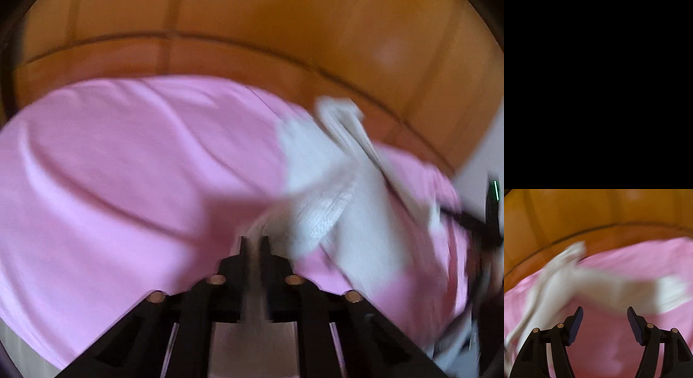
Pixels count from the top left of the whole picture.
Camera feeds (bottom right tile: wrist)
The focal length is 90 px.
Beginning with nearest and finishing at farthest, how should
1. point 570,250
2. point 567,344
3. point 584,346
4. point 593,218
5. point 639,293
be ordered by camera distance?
1. point 567,344
2. point 584,346
3. point 639,293
4. point 593,218
5. point 570,250

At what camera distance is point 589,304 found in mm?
248

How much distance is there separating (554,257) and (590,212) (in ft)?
0.98

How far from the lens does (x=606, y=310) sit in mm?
225

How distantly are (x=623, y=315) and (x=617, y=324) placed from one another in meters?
0.03

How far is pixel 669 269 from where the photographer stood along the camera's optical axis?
24.7 centimetres

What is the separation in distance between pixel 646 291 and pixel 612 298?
0.10m

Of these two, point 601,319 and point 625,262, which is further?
point 625,262

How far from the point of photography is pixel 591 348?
0.565 feet

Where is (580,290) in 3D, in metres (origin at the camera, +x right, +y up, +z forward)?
(-0.053, -0.021, 0.264)

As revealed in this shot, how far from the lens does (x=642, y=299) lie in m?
0.22

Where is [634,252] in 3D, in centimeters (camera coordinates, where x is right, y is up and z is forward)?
(14.6, 12.6, 33.1)

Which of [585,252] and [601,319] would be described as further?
[585,252]

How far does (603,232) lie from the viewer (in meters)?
0.36

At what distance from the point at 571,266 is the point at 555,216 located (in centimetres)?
25.2

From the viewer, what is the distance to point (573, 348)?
6.99 inches

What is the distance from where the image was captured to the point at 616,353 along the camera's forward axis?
0.496ft
